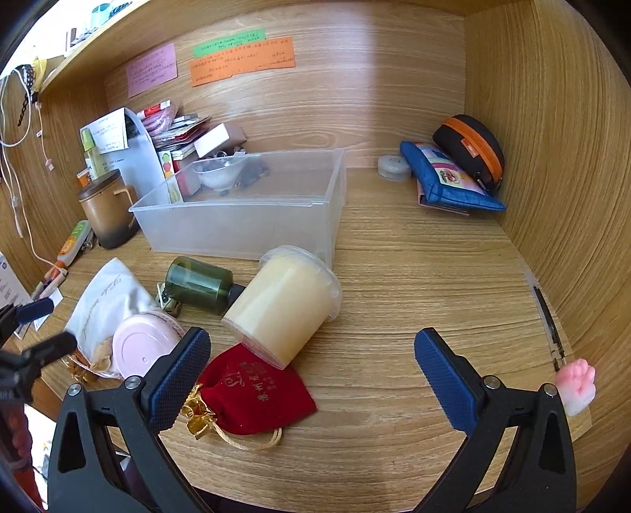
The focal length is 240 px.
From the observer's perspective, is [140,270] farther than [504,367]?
Yes

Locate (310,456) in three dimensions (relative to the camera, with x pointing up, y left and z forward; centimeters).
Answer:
(-12.0, 0.1, 11.5)

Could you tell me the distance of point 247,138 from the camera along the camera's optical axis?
42.4 cm

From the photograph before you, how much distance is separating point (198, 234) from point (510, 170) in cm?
41.6

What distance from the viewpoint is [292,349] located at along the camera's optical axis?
148mm

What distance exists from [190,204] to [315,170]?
0.598ft

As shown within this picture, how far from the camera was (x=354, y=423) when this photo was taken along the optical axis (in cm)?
13.0

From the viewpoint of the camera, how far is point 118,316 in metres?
0.154

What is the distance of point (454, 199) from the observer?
0.261 meters

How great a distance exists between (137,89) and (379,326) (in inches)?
25.00

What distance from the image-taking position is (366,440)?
0.394 ft

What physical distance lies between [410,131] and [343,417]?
0.458 m

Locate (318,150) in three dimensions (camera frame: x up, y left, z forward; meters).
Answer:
(0.153, -0.009, 0.311)

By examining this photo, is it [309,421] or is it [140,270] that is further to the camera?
[140,270]

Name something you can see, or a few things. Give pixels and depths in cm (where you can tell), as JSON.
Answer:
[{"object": "white cloth pouch", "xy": [106, 299], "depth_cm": 16.0}, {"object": "pink round case", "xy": [144, 349], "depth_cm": 12.4}, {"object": "blue pouch", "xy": [450, 182], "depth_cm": 26.7}, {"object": "clear plastic bin", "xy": [245, 225]}, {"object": "dark green bottle", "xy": [196, 285], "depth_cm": 18.9}, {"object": "black-orange case", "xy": [469, 150], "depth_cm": 25.5}]

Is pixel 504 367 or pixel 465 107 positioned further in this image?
pixel 465 107

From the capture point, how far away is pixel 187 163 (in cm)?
37.3

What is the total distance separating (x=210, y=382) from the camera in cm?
13.8
